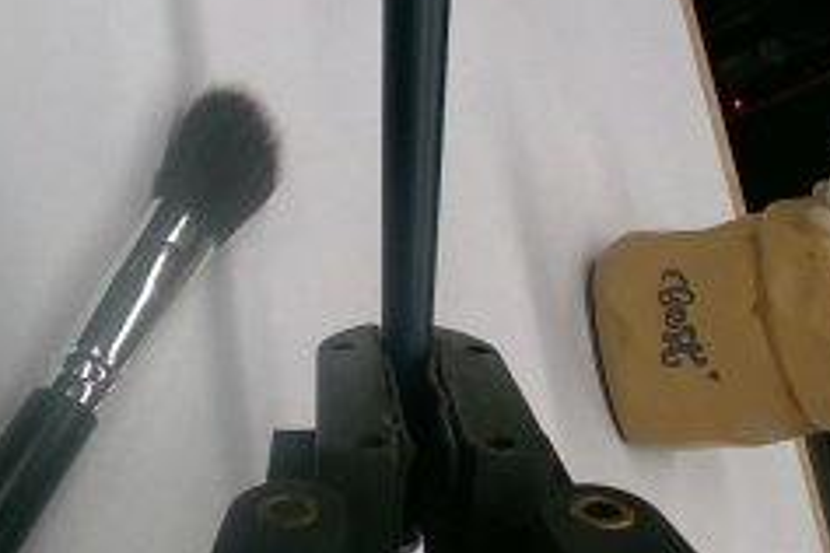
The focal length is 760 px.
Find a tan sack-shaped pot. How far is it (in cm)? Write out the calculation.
Pixel: (747, 337)
Edge pixels: (729, 220), (766, 441)
Size in the image = √((766 - 729)² + (441 - 220)²) = 224 px
True size ≈ 7.1 cm
Distance from the camera = focal length · true size / size in the image = 760 · 7.1 / 224 = 24.1 cm
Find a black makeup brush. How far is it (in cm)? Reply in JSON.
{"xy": [218, 166], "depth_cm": 15.5}
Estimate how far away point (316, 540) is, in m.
0.069
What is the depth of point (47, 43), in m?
0.149
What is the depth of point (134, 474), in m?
0.140
